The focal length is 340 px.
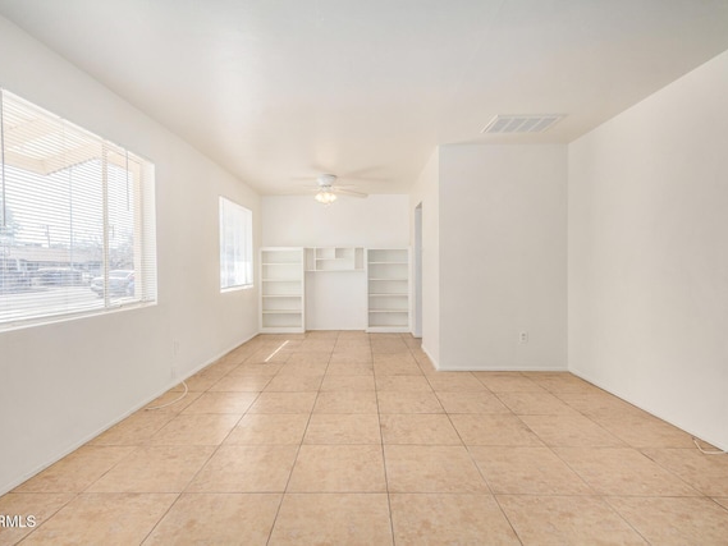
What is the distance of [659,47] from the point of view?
2.31m

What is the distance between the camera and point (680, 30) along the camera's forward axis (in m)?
2.14

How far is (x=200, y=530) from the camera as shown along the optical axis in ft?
5.44

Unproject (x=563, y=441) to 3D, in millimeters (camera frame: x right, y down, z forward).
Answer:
(1457, 1235, 2567)

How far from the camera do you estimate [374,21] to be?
1.97m

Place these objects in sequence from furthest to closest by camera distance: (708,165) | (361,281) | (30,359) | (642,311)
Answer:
(361,281) > (642,311) > (708,165) > (30,359)

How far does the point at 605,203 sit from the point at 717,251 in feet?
4.04

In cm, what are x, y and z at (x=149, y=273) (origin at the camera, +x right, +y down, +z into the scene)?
(-210, 0, 330)

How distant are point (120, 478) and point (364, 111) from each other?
10.7 feet

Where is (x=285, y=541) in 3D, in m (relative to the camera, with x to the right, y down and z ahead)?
(-0.37, 1.25, 1.60)

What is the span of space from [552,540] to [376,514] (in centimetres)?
83

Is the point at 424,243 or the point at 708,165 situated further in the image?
the point at 424,243

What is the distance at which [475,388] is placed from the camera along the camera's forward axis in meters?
3.66

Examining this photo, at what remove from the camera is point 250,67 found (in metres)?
2.40

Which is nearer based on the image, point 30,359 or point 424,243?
point 30,359

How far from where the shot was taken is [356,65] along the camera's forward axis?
2405mm

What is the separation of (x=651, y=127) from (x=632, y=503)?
9.50 feet

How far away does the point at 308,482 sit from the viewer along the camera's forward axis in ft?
6.66

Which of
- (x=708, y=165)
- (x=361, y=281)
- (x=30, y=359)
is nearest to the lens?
(x=30, y=359)

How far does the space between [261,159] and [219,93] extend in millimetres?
1739

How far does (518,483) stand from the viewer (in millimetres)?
2059

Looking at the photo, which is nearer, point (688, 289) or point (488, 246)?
point (688, 289)

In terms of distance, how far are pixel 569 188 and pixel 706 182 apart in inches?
64.6
